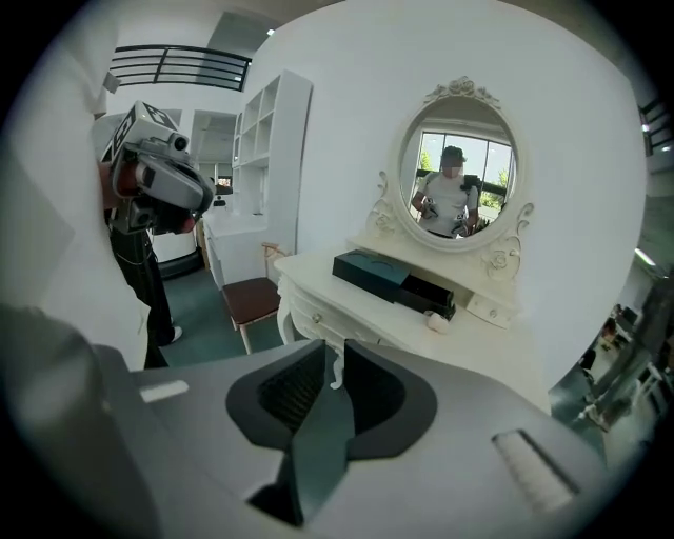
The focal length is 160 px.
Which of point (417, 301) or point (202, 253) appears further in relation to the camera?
point (202, 253)

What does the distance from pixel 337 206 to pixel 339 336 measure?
0.737 meters

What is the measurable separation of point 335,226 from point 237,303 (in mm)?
753

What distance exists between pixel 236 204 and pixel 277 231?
84.6cm

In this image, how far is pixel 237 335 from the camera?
1057 millimetres

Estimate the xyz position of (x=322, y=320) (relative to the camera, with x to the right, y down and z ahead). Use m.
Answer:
(-0.050, 0.180, 0.510)

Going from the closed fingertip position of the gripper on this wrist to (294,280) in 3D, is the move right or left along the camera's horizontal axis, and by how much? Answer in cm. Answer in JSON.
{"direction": "left", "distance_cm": 14.5}

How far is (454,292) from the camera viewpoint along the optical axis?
497mm

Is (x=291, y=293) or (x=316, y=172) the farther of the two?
(x=316, y=172)

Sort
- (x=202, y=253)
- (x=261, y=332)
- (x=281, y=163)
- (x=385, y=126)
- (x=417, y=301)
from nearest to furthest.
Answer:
(x=417, y=301) < (x=385, y=126) < (x=281, y=163) < (x=261, y=332) < (x=202, y=253)

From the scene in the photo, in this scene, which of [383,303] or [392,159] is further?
[392,159]

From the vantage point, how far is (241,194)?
4.606 feet

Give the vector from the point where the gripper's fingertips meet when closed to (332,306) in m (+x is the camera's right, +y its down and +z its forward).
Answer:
(-0.010, 0.068, 0.359)

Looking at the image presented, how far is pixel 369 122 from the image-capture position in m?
0.659

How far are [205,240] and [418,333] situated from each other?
2030 mm

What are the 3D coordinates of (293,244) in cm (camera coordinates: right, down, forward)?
(-37.4, -18.0, 129.7)

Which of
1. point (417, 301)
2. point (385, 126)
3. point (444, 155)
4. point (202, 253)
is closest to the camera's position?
point (417, 301)

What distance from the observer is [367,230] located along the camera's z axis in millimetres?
778

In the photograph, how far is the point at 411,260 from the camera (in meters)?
0.575

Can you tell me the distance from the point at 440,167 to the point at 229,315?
1.757 meters

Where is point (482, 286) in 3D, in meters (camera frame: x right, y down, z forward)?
(0.498, 0.071, 0.435)

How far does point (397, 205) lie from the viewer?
0.650 metres

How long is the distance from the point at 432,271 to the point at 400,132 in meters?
0.614

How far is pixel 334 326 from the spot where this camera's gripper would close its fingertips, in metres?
0.407

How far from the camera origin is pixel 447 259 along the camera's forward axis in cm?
56.0

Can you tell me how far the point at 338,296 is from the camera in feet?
1.576

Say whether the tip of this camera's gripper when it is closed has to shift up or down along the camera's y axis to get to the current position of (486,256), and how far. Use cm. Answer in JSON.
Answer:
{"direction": "up", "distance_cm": 9.0}
